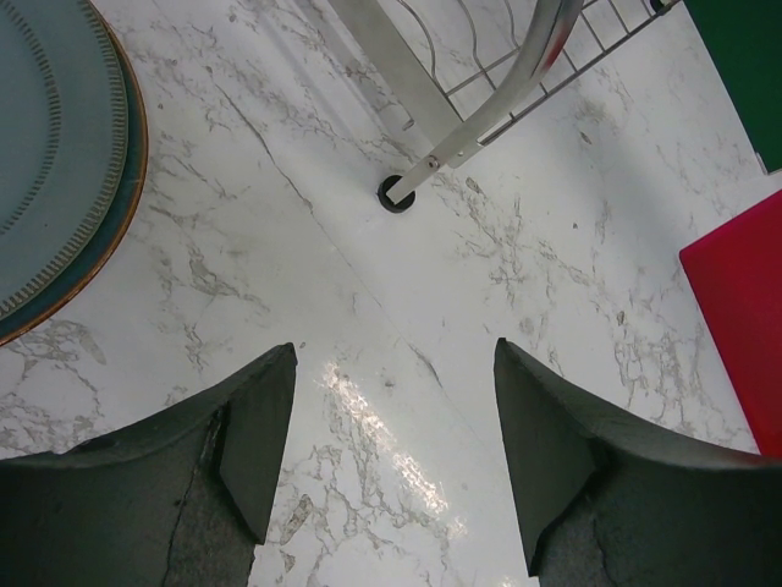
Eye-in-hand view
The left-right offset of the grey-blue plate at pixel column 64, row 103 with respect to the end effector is 6 in to the left.
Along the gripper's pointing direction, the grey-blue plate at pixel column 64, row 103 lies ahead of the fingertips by 5 in.
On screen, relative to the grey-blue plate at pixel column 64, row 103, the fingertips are lower.
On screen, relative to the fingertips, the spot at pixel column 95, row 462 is lower.
